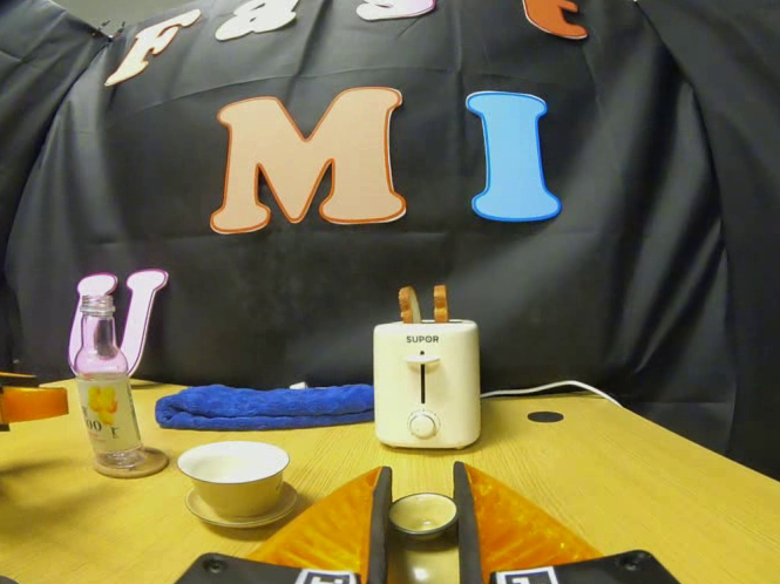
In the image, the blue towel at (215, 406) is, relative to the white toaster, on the left.
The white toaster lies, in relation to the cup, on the right side of it in the image.
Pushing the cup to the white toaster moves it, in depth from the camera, farther
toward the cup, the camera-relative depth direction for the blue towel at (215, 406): closer
